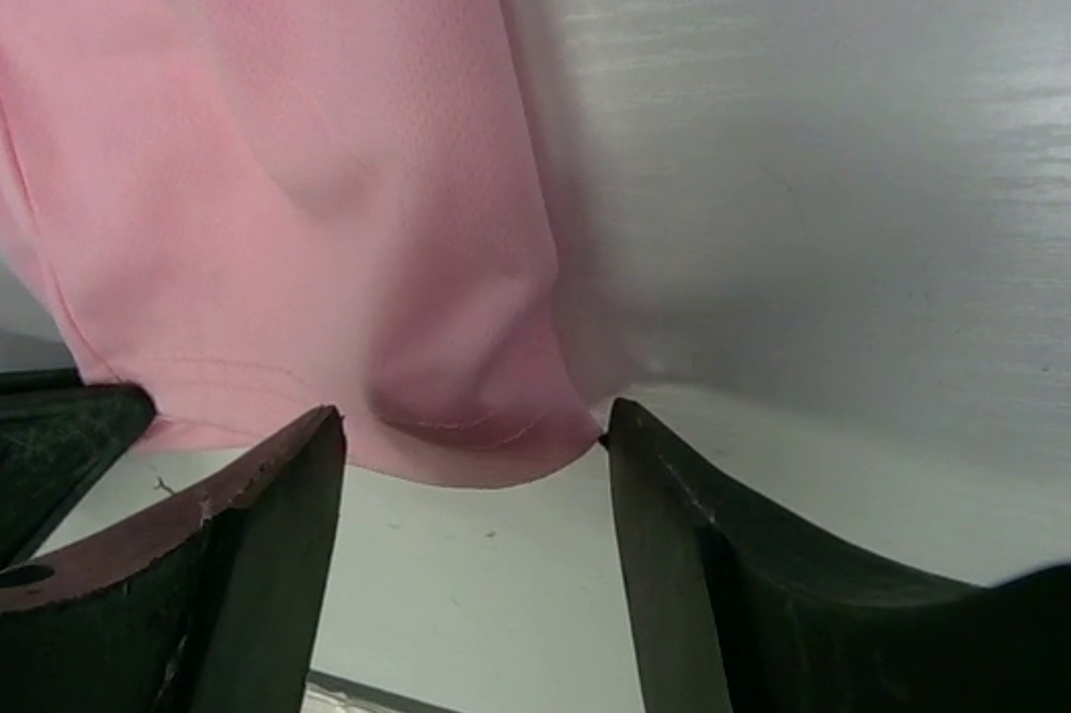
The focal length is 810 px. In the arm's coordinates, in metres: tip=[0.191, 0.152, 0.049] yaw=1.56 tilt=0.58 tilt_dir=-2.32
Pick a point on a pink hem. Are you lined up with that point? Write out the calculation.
Pink hem: at (459, 414)
Spot straight below the gripper: (505, 387)
Error right in the picture: about -0.009 m
Error up in the picture: about -0.008 m
Picture right, in the arm's axes = (cos(yaw), sin(yaw)) = (cos(1.56), sin(1.56)) = (0.011, 1.000)
Picture up, in the arm's axes = (-sin(yaw), cos(yaw)) = (-1.000, 0.011)
Move = error right * picture right + error up * picture up = -0.009 * (0.011, 1.000) + (-0.008) * (-1.000, 0.011) = (0.008, -0.009) m
Target = tip + move = (0.191, 0.152) + (0.008, -0.009) = (0.199, 0.143) m
Length of the move = sqrt(0.008^2 + (-0.009)^2) = 0.012 m
Lined up (within 0.02 m)? 0.012 < 0.02, so yes
